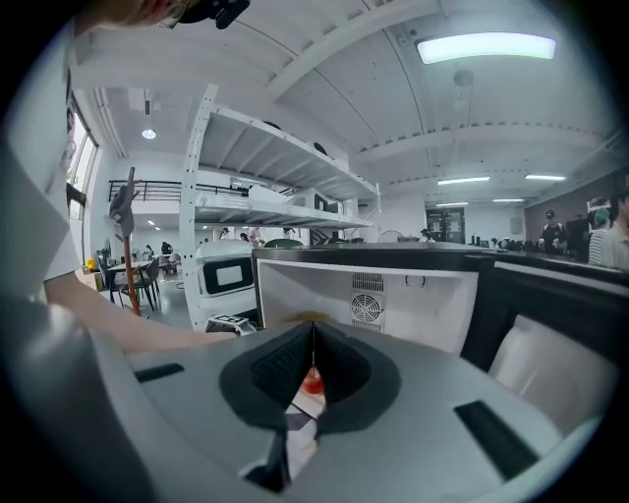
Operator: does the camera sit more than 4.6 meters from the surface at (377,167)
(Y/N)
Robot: N
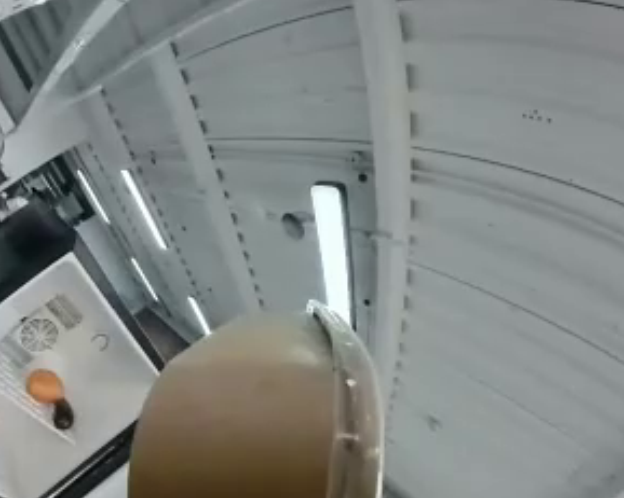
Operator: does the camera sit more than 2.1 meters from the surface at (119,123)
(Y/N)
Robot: Y
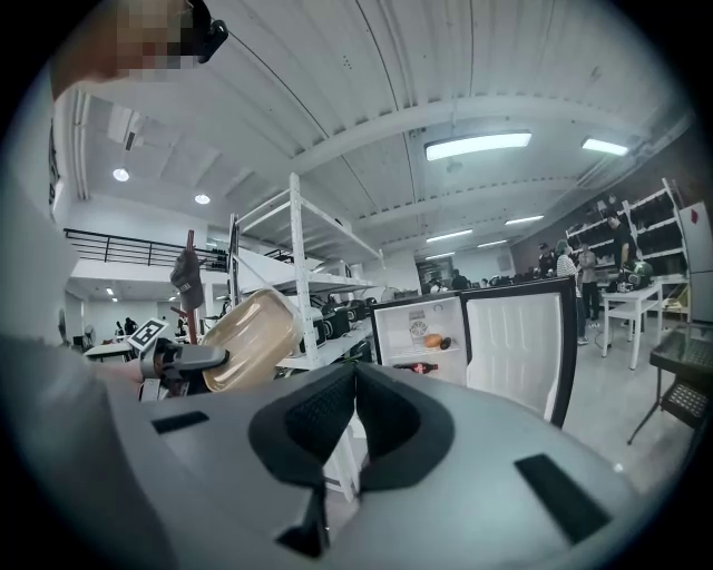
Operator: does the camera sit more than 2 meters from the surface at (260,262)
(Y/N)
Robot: Y
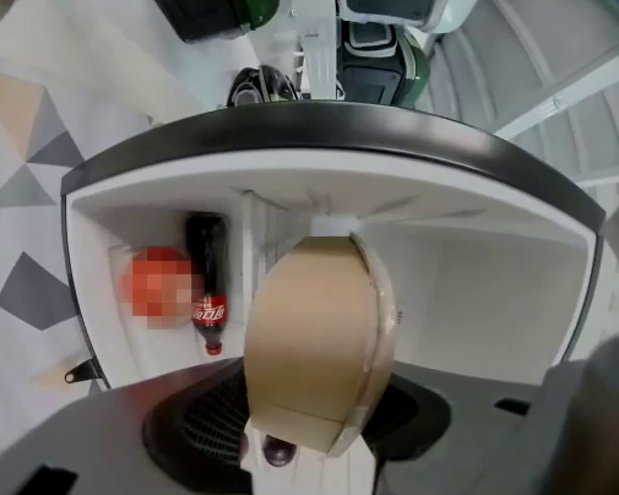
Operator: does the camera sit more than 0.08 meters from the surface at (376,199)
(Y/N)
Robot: Y
